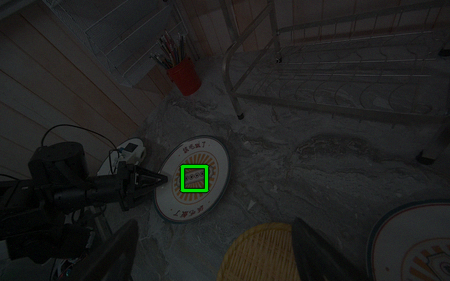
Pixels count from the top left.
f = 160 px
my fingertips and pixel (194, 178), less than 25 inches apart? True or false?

true

